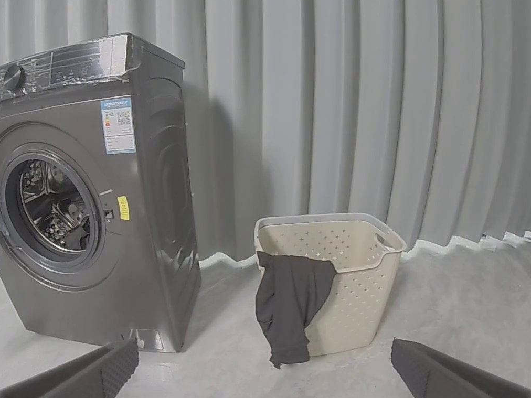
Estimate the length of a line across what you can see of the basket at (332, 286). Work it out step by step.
True size ≈ 42.1 cm
Opposite edges: (328, 214), (336, 352)
Apparent size = sqrt((336 - 328)^2 + (352 - 214)^2) = 138 px
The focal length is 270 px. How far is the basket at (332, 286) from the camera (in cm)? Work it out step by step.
Distance = focal length * true size / apparent size = 270 * 42.1 / 138 = 82.4 cm
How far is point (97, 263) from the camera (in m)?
0.619
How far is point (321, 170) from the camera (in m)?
1.119
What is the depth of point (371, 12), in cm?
89.4
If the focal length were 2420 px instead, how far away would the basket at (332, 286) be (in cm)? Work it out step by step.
Distance = focal length * true size / apparent size = 2420 * 42.1 / 138 = 738.3 cm
